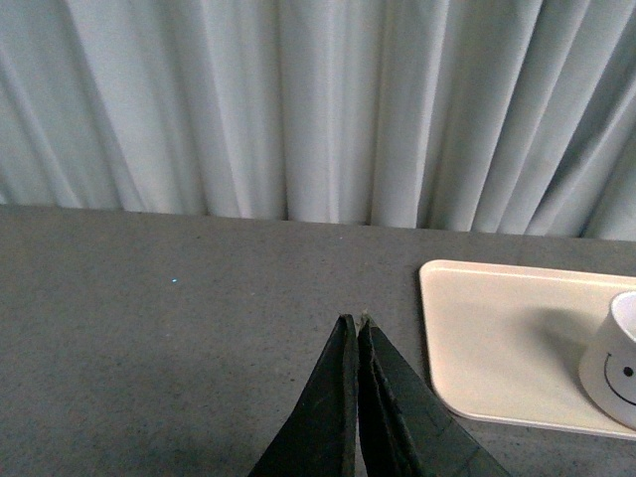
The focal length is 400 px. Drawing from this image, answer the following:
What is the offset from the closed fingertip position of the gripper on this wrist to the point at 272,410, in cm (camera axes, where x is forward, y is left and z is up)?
(24.7, 4.8, -12.6)

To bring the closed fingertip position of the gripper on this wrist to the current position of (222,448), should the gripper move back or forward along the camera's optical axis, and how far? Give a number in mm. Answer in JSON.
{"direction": "forward", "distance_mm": 217}

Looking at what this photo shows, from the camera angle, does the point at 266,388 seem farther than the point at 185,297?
No

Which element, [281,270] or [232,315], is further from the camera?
[281,270]

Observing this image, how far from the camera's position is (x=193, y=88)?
0.519 m

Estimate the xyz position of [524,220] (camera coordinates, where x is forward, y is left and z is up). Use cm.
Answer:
(59.7, -31.3, 3.6)

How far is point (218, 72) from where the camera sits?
49.8 centimetres

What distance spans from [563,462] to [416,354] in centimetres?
14.6

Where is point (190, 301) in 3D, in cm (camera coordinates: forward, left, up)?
(47.4, 15.2, -6.9)

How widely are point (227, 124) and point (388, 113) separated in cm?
21.8

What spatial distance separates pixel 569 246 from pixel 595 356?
0.925 feet

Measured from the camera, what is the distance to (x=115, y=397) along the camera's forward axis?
0.358 meters

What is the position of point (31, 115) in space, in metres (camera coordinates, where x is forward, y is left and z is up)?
(0.559, 0.407, 0.183)

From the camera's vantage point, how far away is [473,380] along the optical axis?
14.86 inches

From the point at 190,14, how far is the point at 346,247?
1.163 ft

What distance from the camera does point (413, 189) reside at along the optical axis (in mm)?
585

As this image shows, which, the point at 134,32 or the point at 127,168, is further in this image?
the point at 127,168

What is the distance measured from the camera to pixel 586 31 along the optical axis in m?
0.432

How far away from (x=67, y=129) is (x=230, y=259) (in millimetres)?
323

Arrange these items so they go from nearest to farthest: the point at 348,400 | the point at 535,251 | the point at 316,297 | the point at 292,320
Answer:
the point at 348,400 < the point at 292,320 < the point at 316,297 < the point at 535,251

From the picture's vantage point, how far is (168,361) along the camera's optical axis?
0.396m

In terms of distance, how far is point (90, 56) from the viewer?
48.4 centimetres

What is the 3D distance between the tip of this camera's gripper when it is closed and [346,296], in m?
0.387

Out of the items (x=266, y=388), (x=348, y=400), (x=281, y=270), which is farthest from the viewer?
(x=281, y=270)

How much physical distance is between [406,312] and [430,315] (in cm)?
2.7

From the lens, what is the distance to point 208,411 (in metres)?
0.347

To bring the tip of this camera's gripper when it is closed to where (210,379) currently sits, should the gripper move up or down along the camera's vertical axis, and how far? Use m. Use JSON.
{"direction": "down", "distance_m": 0.107}
